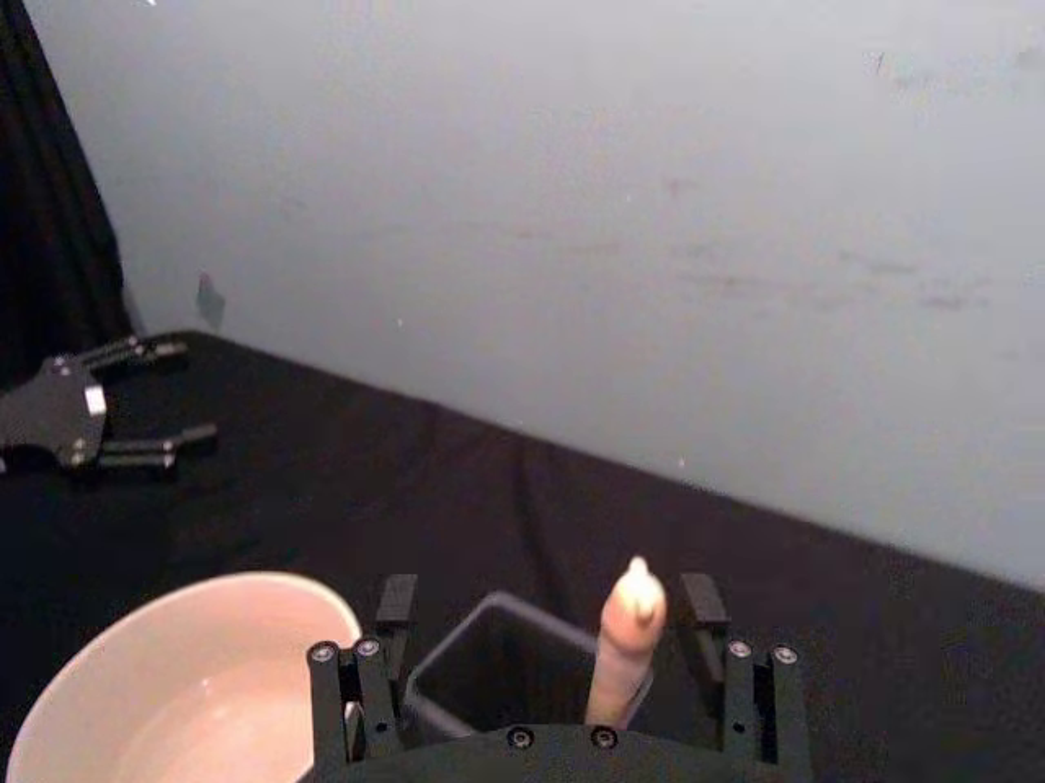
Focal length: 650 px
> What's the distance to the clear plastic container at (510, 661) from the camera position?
22.7 centimetres.
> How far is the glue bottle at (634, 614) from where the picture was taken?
16.7 centimetres.
